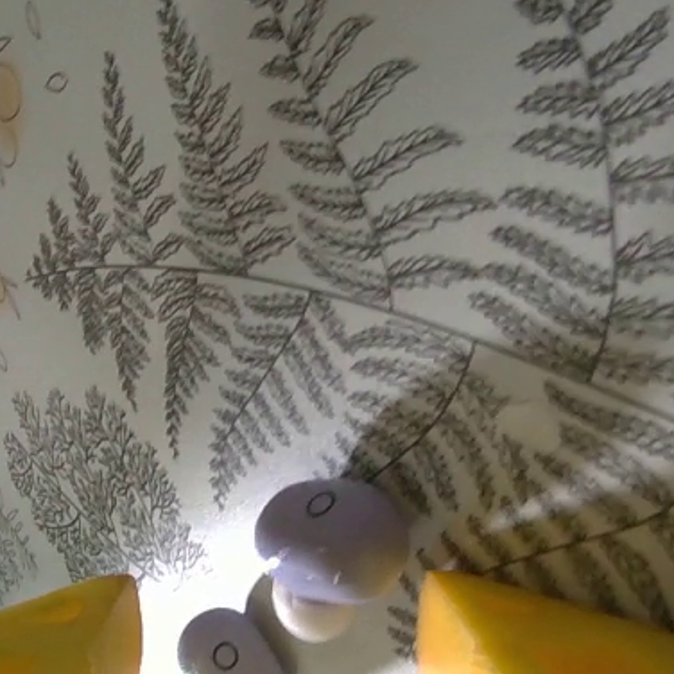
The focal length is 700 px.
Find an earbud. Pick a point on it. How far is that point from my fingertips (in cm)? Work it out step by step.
Where the fingertips would meet: at (282, 606), depth ~ 9.3 cm
Earbud: at (330, 536), depth ~ 8.8 cm
Ahead = object depth - fingertip depth = 8.8 - 9.3 = -0.5 cm
Right of the fingertips ~ 0.6 cm
Down from the fingertips ~ -1.1 cm
Total distance = sqrt(ahead**2 + right**2 + down**2) = sqrt((-0.5)**2 + 0.6**2 + (-1.1)**2) = 1.3 cm
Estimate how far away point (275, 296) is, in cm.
10.0
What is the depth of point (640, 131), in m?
0.064
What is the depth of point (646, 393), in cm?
6.9
